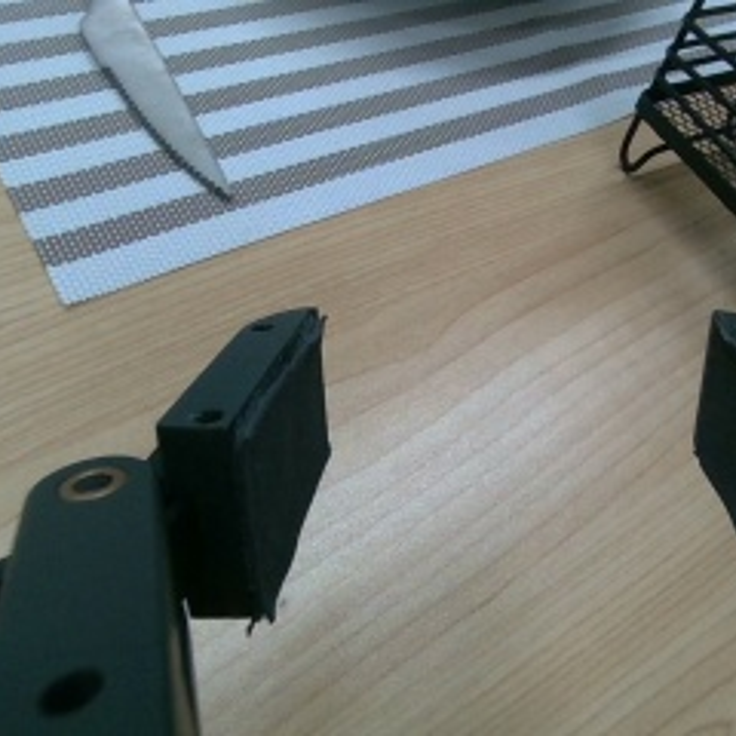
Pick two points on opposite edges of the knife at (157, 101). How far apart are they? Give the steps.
True size: about 1.7 cm
Endpoints: (137, 114), (179, 89)
Size in the image = sqrt((179 - 137)^2 + (114 - 89)^2) = 49 px
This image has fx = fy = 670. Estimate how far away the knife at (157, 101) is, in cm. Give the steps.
Depth = focal length * true size / size in the image = 670 * 1.7 / 49 = 23.2 cm
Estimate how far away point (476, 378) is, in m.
0.192
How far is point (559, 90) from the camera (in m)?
0.275
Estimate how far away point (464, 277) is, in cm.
21.1
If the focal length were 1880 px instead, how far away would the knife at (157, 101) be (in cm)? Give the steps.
Depth = focal length * true size / size in the image = 1880 * 1.7 / 49 = 65.2 cm
